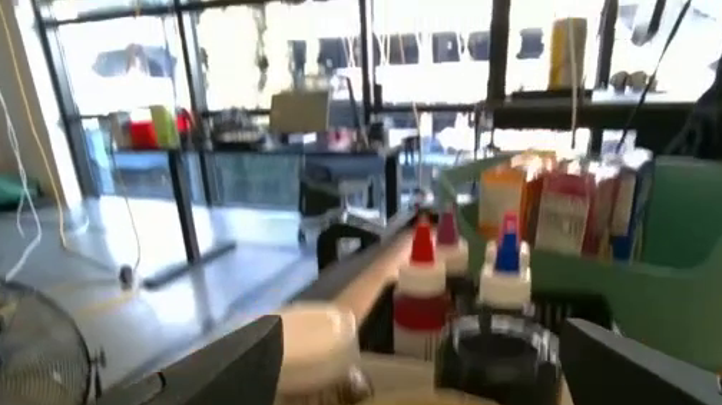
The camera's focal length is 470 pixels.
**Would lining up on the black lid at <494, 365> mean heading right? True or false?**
True

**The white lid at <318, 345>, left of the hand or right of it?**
Left

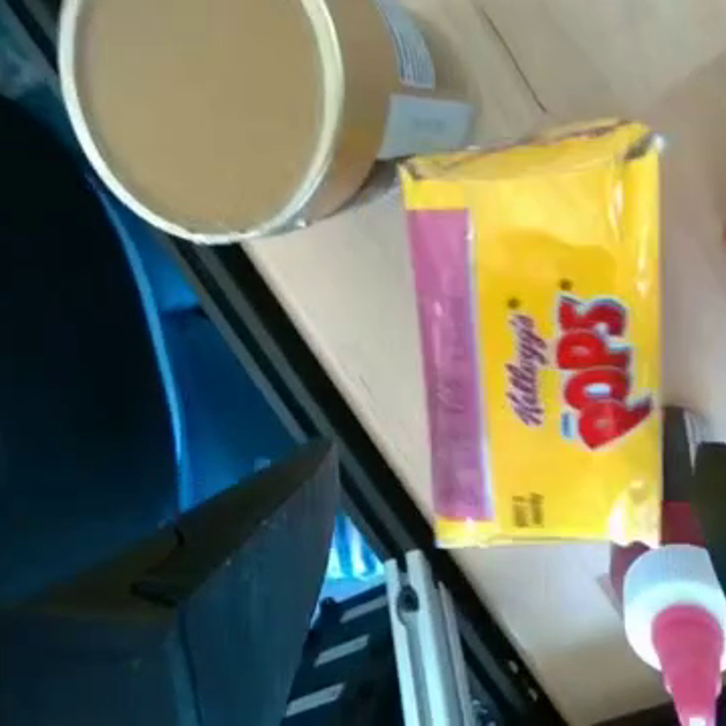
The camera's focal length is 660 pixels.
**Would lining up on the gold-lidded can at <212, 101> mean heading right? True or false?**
False

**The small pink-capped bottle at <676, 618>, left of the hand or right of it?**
Right

